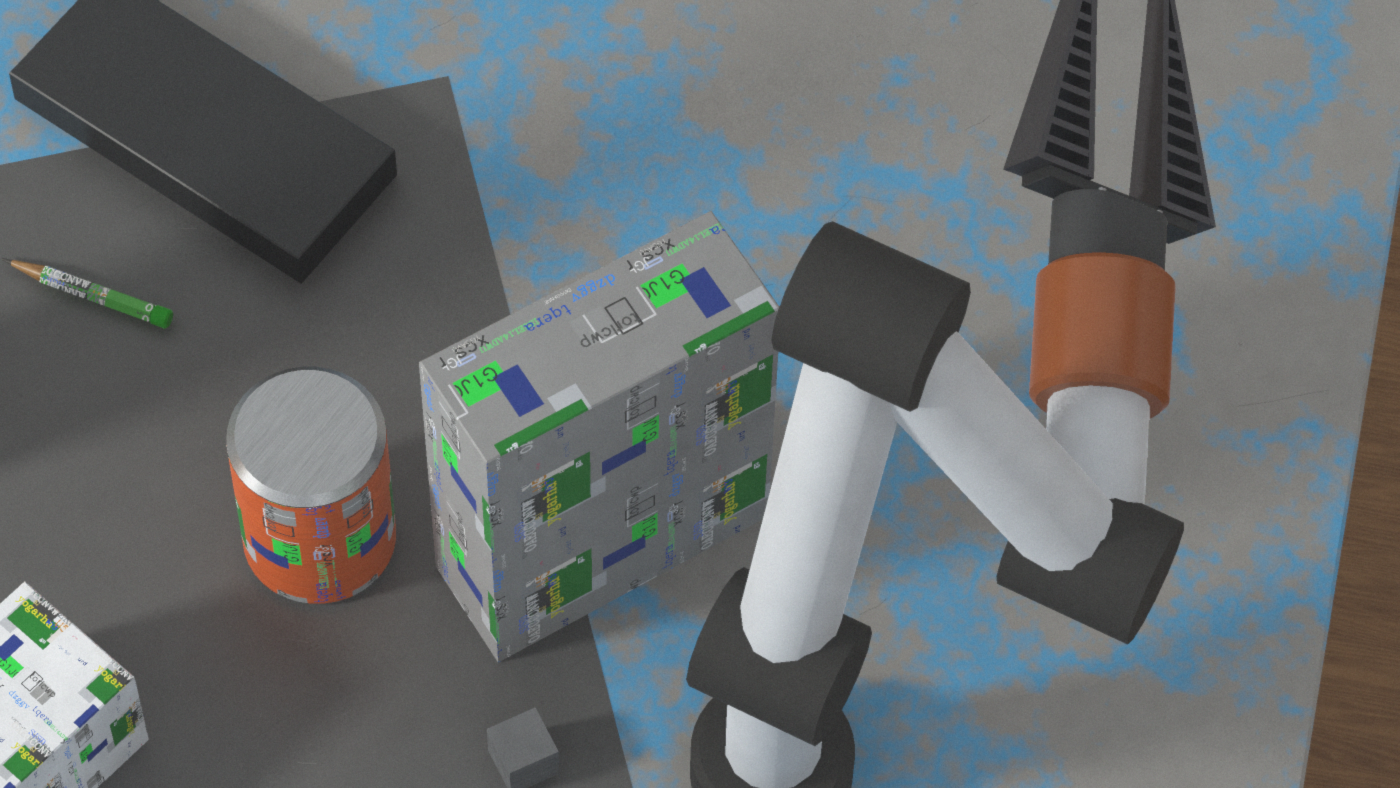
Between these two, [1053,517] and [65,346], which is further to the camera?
[65,346]

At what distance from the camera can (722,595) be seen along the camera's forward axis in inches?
78.23

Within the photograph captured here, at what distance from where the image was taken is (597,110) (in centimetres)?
229.7

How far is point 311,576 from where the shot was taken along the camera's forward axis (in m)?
2.130

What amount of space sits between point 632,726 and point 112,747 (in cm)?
24.5

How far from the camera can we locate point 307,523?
2.081 meters

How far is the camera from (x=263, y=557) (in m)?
2.131

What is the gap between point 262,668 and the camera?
2144 mm

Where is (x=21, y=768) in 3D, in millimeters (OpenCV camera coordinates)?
(-308, 170, 2040)

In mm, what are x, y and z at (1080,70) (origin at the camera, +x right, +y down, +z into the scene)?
(171, -145, 2022)

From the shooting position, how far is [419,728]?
6.989ft

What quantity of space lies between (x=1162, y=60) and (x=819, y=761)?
36.0cm

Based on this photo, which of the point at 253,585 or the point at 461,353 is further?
the point at 253,585

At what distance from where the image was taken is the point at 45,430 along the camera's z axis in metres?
2.204

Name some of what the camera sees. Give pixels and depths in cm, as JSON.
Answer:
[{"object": "block", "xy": [523, 750], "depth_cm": 209.8}, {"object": "pencil", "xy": [96, 293], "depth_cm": 223.0}]

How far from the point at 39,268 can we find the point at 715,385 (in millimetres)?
397

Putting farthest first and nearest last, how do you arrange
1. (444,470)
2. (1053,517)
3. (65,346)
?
(65,346) > (444,470) > (1053,517)

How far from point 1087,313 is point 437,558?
0.365 m
